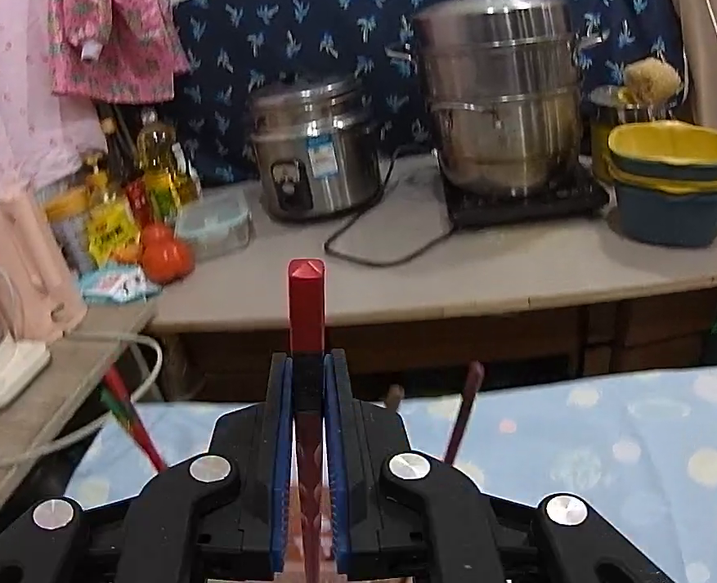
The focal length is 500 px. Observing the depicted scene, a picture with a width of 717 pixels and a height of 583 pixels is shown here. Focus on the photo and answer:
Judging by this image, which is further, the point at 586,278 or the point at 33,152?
the point at 33,152

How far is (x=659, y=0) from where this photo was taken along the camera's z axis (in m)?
0.796

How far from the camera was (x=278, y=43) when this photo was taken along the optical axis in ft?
3.488

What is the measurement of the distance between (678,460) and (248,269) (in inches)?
28.20

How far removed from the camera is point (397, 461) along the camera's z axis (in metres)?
0.082

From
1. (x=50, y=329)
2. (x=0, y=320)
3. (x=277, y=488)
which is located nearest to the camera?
(x=277, y=488)

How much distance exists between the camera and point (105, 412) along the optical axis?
682 mm

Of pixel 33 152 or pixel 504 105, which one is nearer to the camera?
pixel 504 105

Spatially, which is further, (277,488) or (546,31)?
(546,31)

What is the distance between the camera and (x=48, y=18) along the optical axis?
2.790 ft

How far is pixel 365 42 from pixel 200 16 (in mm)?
409

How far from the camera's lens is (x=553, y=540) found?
6.5 centimetres

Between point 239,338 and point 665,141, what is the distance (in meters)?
0.835

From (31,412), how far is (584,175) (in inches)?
37.47

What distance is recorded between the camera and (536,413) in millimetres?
505

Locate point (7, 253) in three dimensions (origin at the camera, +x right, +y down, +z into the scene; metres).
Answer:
(-0.510, -0.045, 0.612)

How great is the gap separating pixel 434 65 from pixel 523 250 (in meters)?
0.327

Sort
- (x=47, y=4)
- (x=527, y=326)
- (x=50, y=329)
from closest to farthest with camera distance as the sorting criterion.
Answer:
1. (x=50, y=329)
2. (x=527, y=326)
3. (x=47, y=4)

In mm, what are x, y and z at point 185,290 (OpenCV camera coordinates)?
(-298, 1, 841)

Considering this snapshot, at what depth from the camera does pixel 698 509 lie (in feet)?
1.128

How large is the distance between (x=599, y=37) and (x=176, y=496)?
114.9 centimetres

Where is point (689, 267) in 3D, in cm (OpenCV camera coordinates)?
(47.8, -2.2, 61.6)

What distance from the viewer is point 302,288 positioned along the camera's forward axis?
0.340 feet
